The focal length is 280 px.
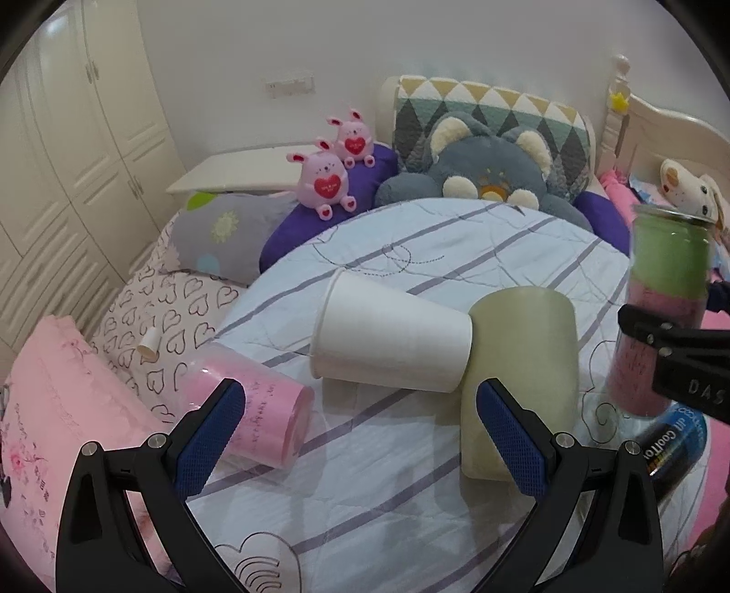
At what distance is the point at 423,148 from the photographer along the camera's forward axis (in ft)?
2.456

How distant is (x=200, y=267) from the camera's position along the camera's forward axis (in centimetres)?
89.7

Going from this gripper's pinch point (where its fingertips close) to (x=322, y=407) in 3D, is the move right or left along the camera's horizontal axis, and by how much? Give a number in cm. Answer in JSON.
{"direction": "left", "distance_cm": 2.4}

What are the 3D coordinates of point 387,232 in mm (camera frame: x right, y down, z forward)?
(30, -71, 289)

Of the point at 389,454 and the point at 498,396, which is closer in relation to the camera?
the point at 498,396

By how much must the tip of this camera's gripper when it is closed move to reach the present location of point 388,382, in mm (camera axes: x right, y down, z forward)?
(18, 14, 30)

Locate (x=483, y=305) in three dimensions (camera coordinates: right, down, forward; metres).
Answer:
(0.075, 0.003, 0.158)

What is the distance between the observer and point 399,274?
25.0 centimetres

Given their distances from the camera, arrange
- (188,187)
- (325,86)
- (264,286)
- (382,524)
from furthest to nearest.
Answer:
(188,187) → (325,86) → (264,286) → (382,524)

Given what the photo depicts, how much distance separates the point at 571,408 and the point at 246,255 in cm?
86.2

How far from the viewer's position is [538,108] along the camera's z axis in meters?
0.601

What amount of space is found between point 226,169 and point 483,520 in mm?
1430

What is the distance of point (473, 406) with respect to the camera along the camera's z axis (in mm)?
133

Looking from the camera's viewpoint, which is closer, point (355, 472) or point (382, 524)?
point (382, 524)

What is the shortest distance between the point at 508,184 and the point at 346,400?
2.307 ft

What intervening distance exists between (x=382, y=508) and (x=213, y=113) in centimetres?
165.9

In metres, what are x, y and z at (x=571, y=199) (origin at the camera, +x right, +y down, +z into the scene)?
(0.672, -0.317, 0.657)

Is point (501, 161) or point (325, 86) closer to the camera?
point (501, 161)

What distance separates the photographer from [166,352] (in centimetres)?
72.2

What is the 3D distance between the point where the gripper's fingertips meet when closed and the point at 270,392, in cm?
4.9

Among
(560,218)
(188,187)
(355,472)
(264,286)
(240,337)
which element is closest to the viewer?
(355,472)

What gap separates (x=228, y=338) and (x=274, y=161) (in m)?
1.073

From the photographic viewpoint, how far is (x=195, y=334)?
0.759 m

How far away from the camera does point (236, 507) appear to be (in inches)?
5.31

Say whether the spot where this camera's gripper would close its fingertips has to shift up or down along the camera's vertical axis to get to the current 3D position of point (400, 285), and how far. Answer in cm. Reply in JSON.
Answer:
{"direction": "up", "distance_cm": 4.7}

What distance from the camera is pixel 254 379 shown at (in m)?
0.141

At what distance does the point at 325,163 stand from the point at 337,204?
92 millimetres
